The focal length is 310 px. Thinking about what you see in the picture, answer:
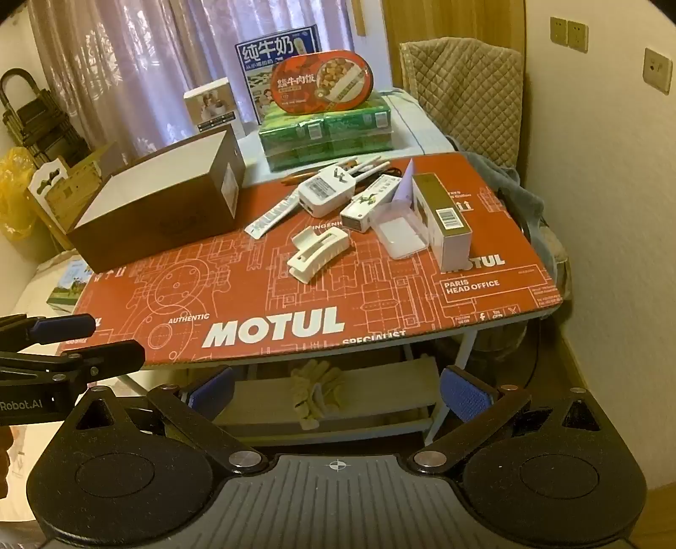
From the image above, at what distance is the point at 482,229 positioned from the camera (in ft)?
1.359

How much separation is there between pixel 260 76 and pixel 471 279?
79.7 centimetres

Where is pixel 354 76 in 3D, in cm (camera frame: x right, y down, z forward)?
(3.5, -41.7, 50.8)

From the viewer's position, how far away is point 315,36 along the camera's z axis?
25.00 inches

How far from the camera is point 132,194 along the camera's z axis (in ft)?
2.073

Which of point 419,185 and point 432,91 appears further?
point 432,91

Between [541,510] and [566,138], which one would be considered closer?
[541,510]

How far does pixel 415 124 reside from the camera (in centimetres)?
67.9

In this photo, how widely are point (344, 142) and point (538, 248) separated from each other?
59.5 centimetres

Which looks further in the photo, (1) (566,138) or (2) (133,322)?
(1) (566,138)

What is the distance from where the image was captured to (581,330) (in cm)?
83.1

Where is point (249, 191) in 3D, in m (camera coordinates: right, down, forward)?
(-0.175, -0.202, 0.595)

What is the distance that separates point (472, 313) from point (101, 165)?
1.519 metres

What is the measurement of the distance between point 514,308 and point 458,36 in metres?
0.914

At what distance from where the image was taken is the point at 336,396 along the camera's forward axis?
0.685 m

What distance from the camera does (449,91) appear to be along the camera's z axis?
2.567 feet

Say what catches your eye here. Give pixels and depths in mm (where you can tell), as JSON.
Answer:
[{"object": "mat stand green drink packs", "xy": [327, 135], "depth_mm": 570}, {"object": "open brown box", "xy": [168, 210], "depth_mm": 458}, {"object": "gold-and-white carton", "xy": [444, 220], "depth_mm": 350}, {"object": "red food tub", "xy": [323, 80], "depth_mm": 525}, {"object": "red MOTUL mat", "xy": [295, 304], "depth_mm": 385}, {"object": "clear plastic case", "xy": [402, 235]}]

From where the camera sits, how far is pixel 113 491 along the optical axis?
3.8 cm
